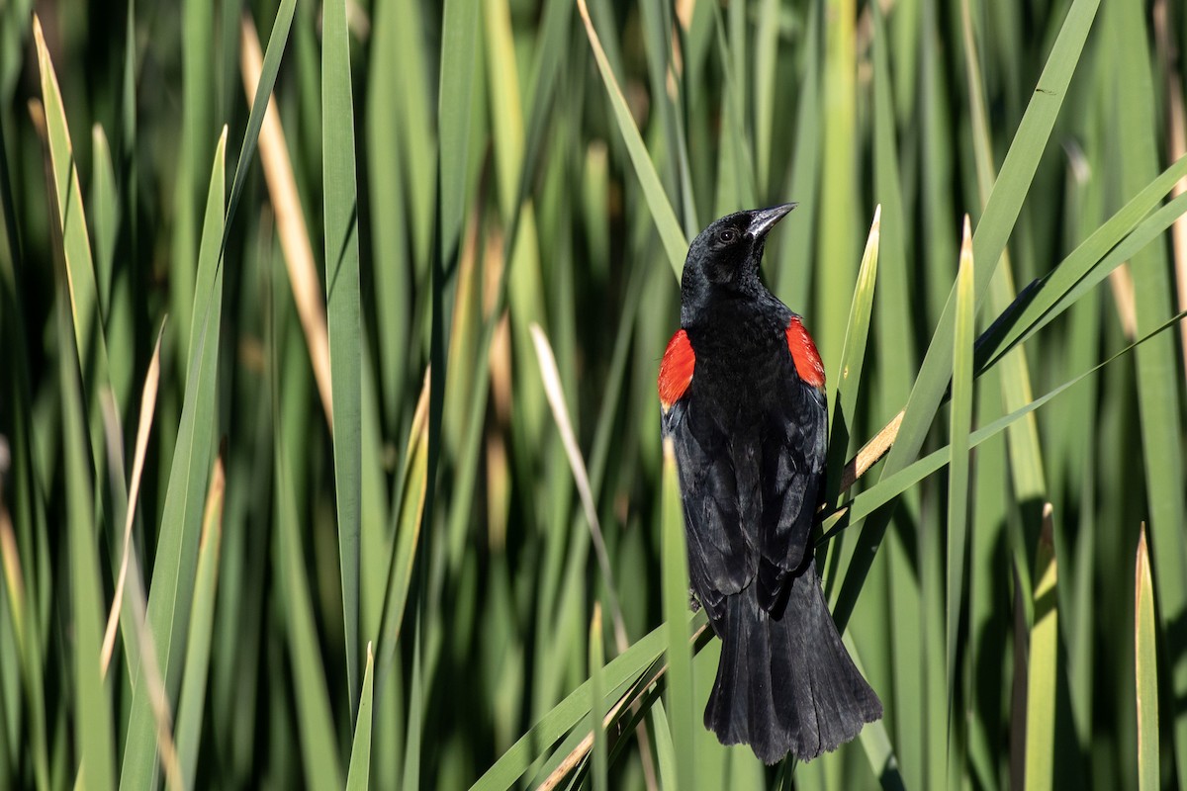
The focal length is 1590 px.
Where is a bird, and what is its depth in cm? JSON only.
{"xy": [758, 497], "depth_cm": 65.4}
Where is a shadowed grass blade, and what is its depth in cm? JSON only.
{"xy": [959, 489], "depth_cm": 50.7}
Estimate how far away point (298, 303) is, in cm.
68.7
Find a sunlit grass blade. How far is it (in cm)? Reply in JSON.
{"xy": [290, 223], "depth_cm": 68.6}
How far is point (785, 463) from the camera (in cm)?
65.7
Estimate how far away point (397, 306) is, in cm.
64.7
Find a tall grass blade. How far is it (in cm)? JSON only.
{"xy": [853, 360], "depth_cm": 57.9}
